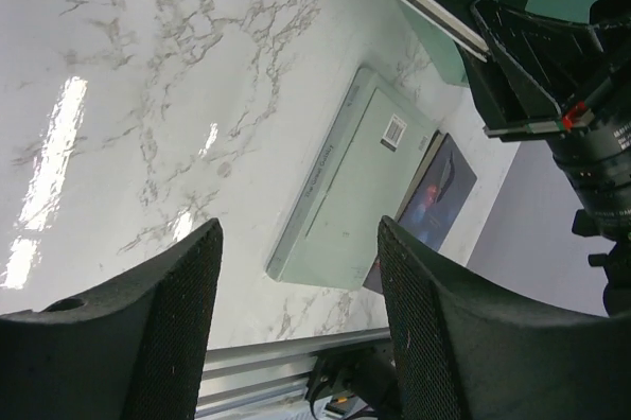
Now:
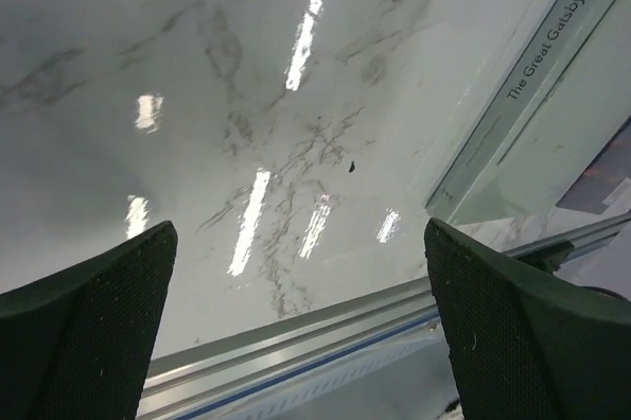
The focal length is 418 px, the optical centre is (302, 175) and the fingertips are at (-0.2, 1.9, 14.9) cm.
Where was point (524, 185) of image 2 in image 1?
[330, 259]
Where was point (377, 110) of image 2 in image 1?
[227, 193]
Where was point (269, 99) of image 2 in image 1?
[168, 176]
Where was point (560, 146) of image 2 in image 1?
[346, 233]
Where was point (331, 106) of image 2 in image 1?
[201, 186]
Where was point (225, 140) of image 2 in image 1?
[142, 195]
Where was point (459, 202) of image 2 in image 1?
[284, 262]
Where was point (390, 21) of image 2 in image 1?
[231, 145]
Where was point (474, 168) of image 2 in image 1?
[291, 239]
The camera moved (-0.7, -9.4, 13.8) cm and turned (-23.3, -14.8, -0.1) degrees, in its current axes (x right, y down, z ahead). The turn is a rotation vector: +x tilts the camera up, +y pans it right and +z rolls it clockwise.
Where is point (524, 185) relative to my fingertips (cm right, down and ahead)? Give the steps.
In image 1: (330, 259)
Lens distortion: small
With the camera's turn undone = (330, 259) rotated by (23.3, 14.8, 0.1) degrees = (445, 86)
Parallax in y = 86 - 185 = -99 px
Pixels from centre = 86 - 175 = -89 px
Depth = (focal length × move down - pixels from centre × move ahead) / parallax = (418 × (-9.4) - (-89) × 13.8) / (-99) = (-3929.2 - (-1228.2)) / (-99) = -2701 / (-99) = 27.3 cm
Right of the camera ≈ 14.7 cm
Down from the camera ≈ 0.6 cm
From the fingertips = (right, down, depth) - fingertips = (14.7, 0.6, 27.3) - (-0.2, 1.9, 14.9) = (14.9, -1.3, 12.4) cm
Between the fingers? no
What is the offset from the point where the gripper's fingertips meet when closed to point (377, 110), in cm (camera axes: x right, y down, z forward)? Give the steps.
In image 1: (227, 193)
Lens distortion: small
With the camera's turn undone = (227, 193) rotated by (23.3, 14.8, 0.1) degrees = (336, 16)
Parallax in y = 16 - 110 = -94 px
Pixels from centre = 16 - 175 = -159 px
Depth = (focal length × move down - pixels from centre × move ahead) / parallax = (418 × (-9.4) - (-159) × 13.8) / (-94) = (-3929.2 - (-2194.2)) / (-94) = -1735 / (-94) = 18.5 cm
Right of the camera = (x - centre x) × depth / focal length = (377 - 302) × 18.5 / 418 = 3.3 cm
Down from the camera = (y - centre y) × depth / focal length = (110 - 175) × 18.5 / 418 = -2.9 cm
From the fingertips = (right, down, depth) - fingertips = (3.3, -2.9, 18.5) - (-0.2, 1.9, 14.9) = (3.5, -4.8, 3.6) cm
Between the fingers? no
